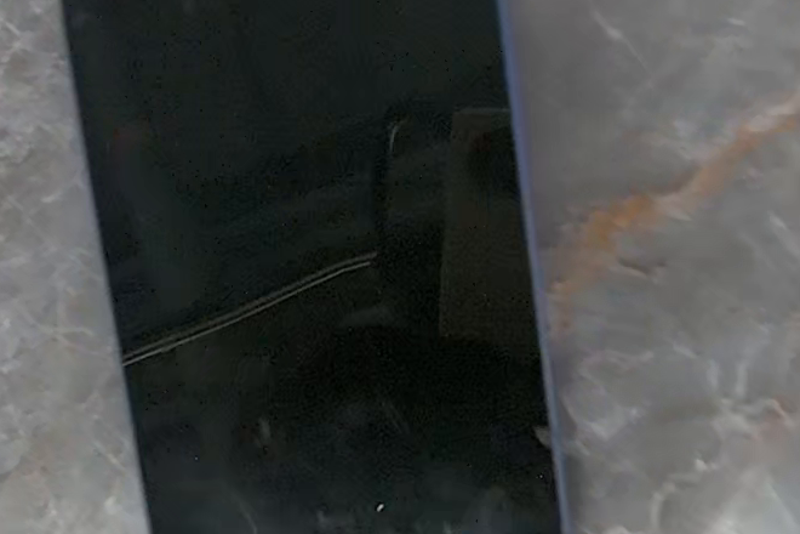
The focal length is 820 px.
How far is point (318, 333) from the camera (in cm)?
13.7
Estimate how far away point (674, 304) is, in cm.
13.7
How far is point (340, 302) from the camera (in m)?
0.14
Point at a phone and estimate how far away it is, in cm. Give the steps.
Location: (290, 62)
Edge pixels: (128, 395), (539, 328)
Apparent span = √((539 - 128)² + (395 - 328)²) = 416 px
Physical span ≈ 7.1 cm
Depth = focal length × physical span / apparent span = 820 × 7.1 / 416 = 14.0 cm
